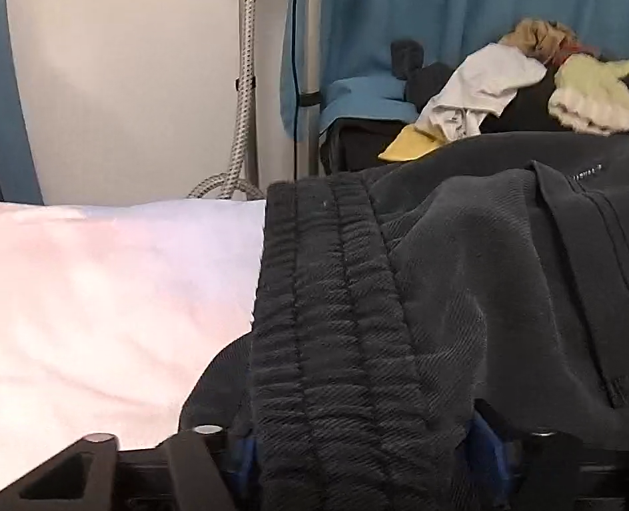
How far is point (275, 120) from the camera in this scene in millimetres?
1146

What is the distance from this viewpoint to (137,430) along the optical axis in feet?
0.75

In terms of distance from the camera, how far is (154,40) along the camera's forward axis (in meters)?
1.33

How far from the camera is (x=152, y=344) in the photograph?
279 millimetres

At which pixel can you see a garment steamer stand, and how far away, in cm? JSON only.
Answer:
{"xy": [313, 2], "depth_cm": 88.0}

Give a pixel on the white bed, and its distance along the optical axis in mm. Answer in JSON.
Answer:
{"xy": [14, 323], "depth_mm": 292}

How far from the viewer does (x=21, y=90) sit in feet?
4.71

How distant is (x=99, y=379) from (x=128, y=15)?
138.0 cm

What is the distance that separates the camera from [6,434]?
0.22 metres

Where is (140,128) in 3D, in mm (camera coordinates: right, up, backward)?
(-545, 396, -1455)

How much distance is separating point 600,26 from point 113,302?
1329 mm

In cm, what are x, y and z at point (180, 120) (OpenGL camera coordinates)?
(-40.4, 40.2, -142.5)

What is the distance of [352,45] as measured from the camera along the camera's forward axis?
1.18 meters

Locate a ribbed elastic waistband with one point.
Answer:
[333,336]

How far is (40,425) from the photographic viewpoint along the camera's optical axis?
229mm

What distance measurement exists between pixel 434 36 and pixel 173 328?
1137 millimetres
